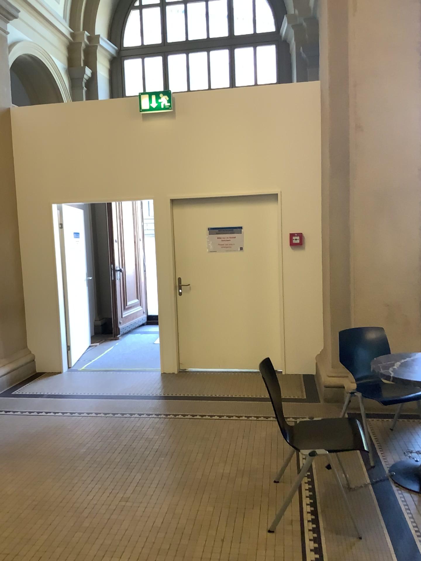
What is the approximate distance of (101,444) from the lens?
139 inches

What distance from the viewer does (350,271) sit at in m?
4.17

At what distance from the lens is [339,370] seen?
4.23 meters

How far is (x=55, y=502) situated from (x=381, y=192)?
11.0 ft

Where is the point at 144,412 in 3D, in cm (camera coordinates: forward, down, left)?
(418, 123, 58)

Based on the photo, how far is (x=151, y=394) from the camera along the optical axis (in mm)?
4609

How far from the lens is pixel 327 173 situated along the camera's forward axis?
4305 mm

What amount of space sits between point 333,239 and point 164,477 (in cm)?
248

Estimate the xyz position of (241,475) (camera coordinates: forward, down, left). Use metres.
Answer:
(3.03, 1.30, -0.20)

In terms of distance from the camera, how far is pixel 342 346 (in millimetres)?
3965

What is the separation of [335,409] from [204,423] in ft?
3.70

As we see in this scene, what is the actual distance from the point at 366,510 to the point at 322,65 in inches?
142

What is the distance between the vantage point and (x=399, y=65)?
3.82m

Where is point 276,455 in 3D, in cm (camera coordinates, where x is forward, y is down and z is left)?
(329, 128, -47)

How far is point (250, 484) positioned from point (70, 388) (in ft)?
8.40

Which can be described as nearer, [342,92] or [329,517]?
[329,517]

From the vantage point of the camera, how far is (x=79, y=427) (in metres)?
3.87

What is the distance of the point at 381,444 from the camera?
3330mm

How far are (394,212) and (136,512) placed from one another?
118 inches

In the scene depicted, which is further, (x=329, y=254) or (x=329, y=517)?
(x=329, y=254)
